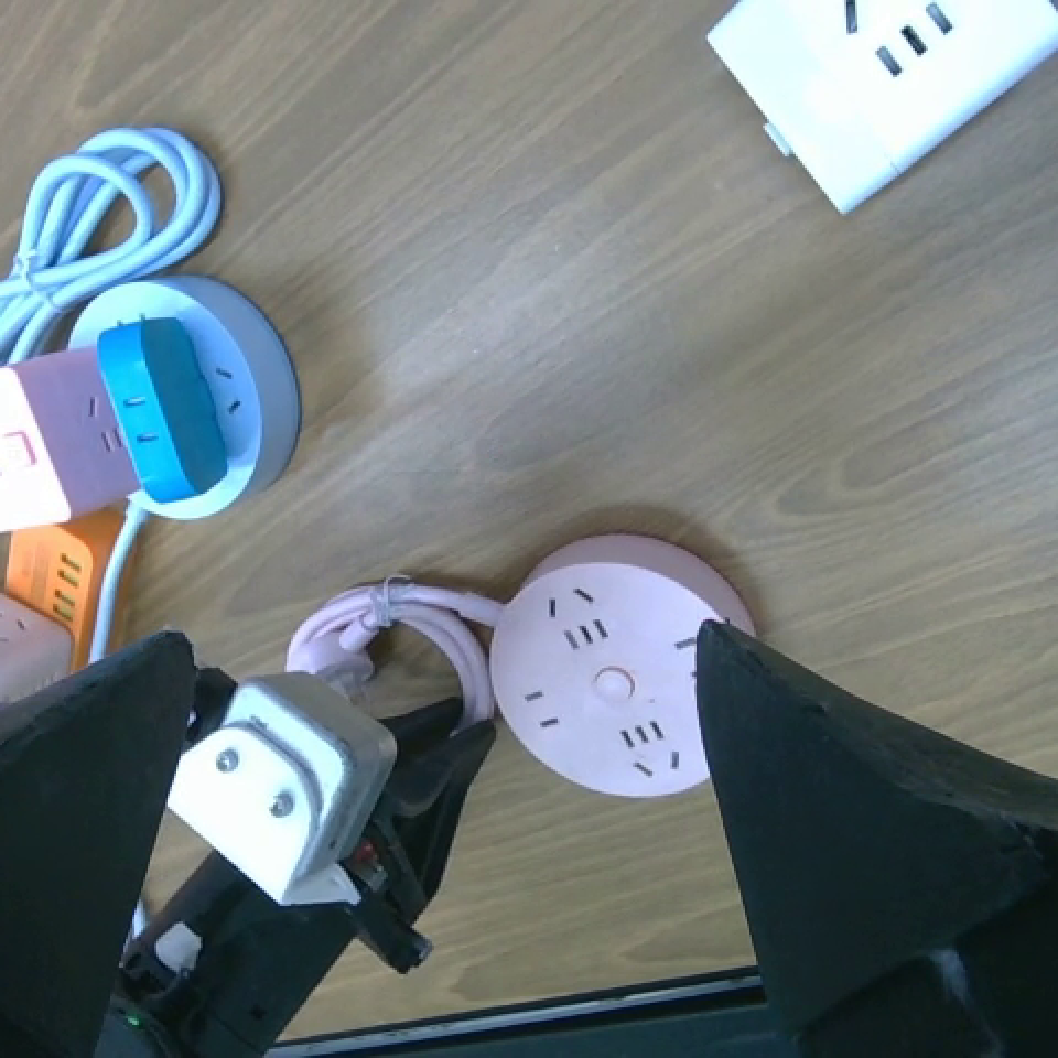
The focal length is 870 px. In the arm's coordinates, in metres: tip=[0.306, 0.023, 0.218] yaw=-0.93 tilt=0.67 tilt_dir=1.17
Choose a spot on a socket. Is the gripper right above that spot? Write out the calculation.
Socket: pixel (860, 82)
Spot straight below the gripper: (653, 435)
Gap right in the picture ≈ 0.059 m
Gap up in the picture ≈ 0.104 m
Picture right, in the arm's axes = (cos(yaw), sin(yaw)) = (cos(-0.93), sin(-0.93)) = (0.598, -0.802)
Picture up, in the arm's axes = (-sin(yaw), cos(yaw)) = (0.802, 0.598)
Move = gap right × picture right + gap up × picture up = 0.059 × (0.598, -0.802) + 0.104 × (0.802, 0.598) = (0.119, 0.015) m
Target = tip + move = (0.306, 0.023) + (0.119, 0.015) = (0.425, 0.038) m
Length of the move = √(0.119² + 0.015²) = 0.120 m
Lined up (within 0.02 m)? 0.120 ≥ 0.02, so no
